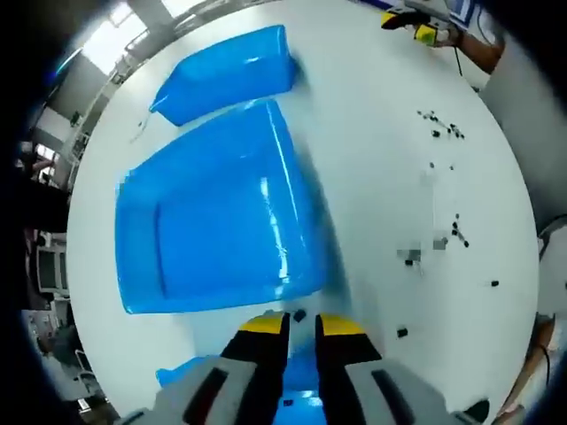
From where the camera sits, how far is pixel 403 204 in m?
0.13

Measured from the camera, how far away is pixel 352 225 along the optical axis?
0.13 metres

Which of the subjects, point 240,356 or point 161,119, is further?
point 161,119

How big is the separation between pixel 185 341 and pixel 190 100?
0.837ft

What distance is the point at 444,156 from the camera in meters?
0.13

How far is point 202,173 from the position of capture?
14.8 cm

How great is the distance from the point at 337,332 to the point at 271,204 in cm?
10.1

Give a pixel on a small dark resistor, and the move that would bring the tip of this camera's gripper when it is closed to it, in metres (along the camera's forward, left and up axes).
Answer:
(299,315), offset (0.006, -0.005, -0.014)

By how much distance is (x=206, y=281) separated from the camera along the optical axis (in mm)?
142

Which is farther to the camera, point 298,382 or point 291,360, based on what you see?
point 291,360

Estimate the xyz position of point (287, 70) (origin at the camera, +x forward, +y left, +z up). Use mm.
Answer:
(135, 9, 158)

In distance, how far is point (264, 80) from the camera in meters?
0.14

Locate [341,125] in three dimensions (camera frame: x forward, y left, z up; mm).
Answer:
(147, -41, 95)

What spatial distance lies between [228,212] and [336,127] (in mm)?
120

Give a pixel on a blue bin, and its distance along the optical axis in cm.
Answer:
(213, 221), 14.8 cm

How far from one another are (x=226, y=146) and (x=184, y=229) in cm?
8.5

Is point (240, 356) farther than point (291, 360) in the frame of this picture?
No

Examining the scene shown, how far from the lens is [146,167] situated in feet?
0.38

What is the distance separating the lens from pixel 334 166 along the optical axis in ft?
0.47
